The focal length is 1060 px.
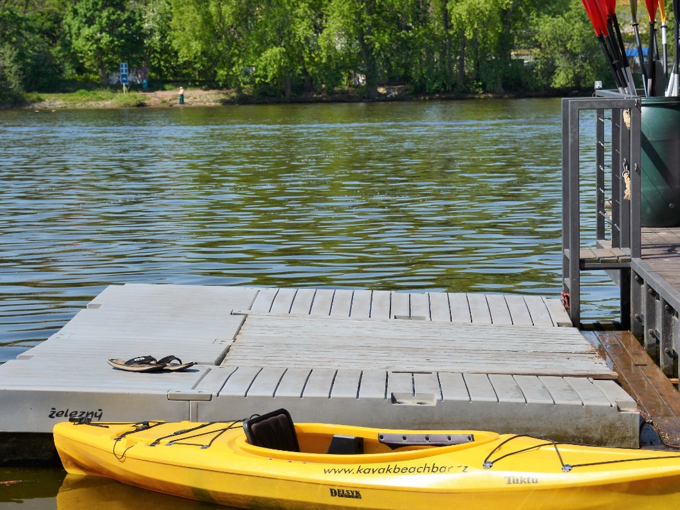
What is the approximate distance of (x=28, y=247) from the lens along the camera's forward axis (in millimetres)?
14124

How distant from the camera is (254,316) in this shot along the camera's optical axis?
7.90m

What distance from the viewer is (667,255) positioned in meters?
7.99

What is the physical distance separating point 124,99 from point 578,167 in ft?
174

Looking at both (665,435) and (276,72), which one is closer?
(665,435)

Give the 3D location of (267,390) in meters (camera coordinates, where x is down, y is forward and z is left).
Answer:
(0.77, 6.04, 0.41)

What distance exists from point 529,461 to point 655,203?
15.1 ft

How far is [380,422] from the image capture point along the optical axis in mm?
5863

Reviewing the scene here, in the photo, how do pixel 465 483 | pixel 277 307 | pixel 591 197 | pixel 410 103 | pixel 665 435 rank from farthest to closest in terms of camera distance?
1. pixel 410 103
2. pixel 591 197
3. pixel 277 307
4. pixel 665 435
5. pixel 465 483

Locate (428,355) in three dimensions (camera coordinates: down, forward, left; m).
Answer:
(0.65, 6.84, -0.57)

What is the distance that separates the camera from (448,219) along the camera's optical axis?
15917mm

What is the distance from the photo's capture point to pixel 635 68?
3994cm

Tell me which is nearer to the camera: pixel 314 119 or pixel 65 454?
pixel 65 454

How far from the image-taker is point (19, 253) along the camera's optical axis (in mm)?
13742

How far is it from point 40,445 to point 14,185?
53.8ft

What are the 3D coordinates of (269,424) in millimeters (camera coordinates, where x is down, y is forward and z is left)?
(895, 5624, 373)

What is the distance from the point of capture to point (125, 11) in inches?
2504

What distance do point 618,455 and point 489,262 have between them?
7543 mm

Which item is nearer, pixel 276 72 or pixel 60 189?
pixel 60 189

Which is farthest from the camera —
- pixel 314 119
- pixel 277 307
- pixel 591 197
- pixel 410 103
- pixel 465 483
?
pixel 410 103

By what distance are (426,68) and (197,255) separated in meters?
48.9

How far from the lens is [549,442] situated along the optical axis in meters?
5.21

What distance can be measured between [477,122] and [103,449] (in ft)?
111
